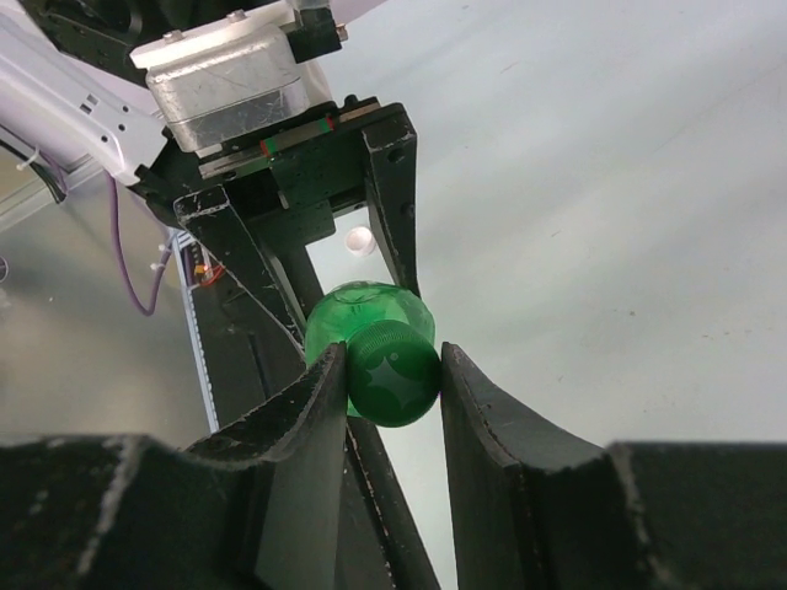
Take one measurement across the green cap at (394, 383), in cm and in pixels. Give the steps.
Real size ≈ 3.0 cm
Edges: (394, 321), (394, 425)
Size in pixels = 425 − 321 = 104 px
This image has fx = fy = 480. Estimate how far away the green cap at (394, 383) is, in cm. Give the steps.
Depth = focal length × real size / size in pixels = 480 × 3.0 / 104 = 13.8 cm
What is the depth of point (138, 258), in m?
0.63
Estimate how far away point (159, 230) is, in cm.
64.1
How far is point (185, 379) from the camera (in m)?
0.53
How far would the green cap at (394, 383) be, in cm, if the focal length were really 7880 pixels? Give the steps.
Depth = focal length × real size / size in pixels = 7880 × 3.0 / 104 = 227.3 cm
